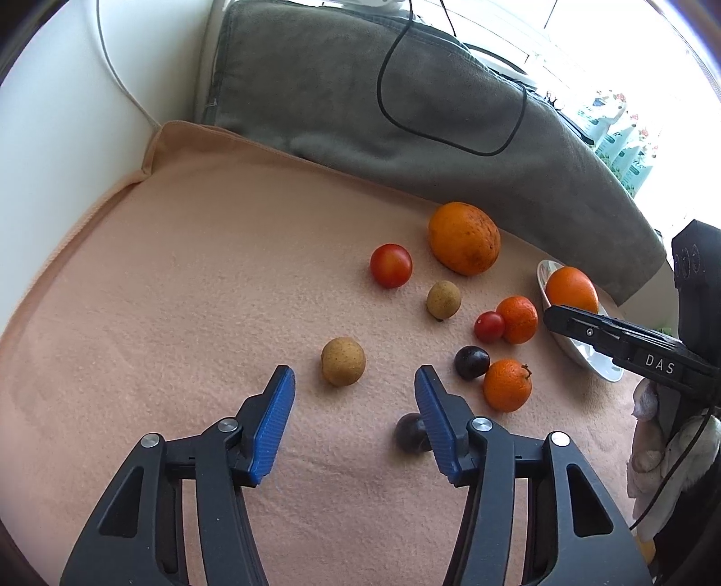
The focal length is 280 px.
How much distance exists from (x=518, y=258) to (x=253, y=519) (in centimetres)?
37.1

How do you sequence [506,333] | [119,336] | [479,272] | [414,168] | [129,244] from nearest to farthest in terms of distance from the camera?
[119,336] → [129,244] → [506,333] → [479,272] → [414,168]

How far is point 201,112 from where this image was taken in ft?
0.738

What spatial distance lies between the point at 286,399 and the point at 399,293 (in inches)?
5.07

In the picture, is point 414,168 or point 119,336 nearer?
point 119,336

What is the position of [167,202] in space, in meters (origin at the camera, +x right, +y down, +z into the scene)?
(-0.162, -0.084, 0.188)

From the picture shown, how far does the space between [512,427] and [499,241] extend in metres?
0.167

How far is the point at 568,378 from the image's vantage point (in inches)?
8.20

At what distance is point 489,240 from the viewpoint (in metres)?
0.221

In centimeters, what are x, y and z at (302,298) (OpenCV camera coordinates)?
(-3.4, -0.1, 17.4)

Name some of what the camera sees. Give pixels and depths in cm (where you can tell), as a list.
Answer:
- window (631,54)
- blanket (180,293): 14.5 cm

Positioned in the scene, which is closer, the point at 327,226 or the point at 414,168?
the point at 327,226

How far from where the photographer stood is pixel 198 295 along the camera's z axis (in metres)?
0.149

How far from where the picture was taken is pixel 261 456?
2.65 inches

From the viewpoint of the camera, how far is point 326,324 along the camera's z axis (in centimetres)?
16.8

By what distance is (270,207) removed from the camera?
222 mm

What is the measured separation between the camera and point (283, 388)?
0.325ft

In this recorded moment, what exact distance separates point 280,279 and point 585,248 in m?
0.448
